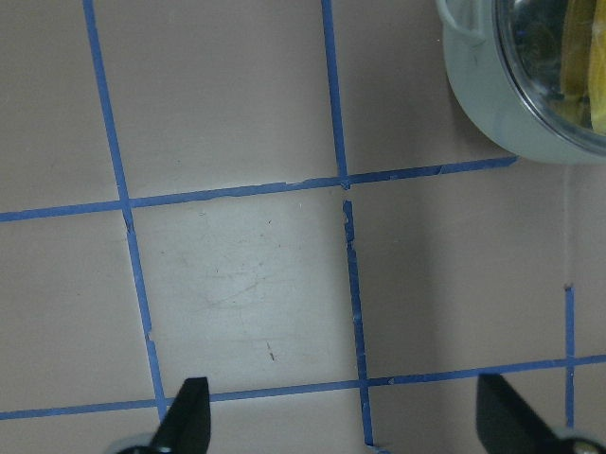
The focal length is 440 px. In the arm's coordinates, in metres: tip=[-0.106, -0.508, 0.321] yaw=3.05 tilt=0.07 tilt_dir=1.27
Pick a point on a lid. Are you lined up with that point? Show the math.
Lid: at (552, 40)
Going straight down, the gripper lands at: (321, 230)
Offset right in the picture ≈ 0.213 m
Offset up in the picture ≈ 0.184 m
Picture right, in the arm's axes = (cos(yaw), sin(yaw)) = (cos(3.05), sin(3.05)) = (-0.996, 0.091)
Picture up, in the arm's axes = (-sin(yaw), cos(yaw)) = (-0.091, -0.996)
Move = offset right * picture right + offset up * picture up = 0.213 * (-0.996, 0.091) + 0.184 * (-0.091, -0.996) = (-0.229, -0.164) m
Target = tip + move = (-0.106, -0.508) + (-0.229, -0.164) = (-0.335, -0.672) m
Length of the move = sqrt((-0.229)^2 + (-0.164)^2) = 0.282 m
Lined up (within 0.02 m)? 0.282 >= 0.02, so no
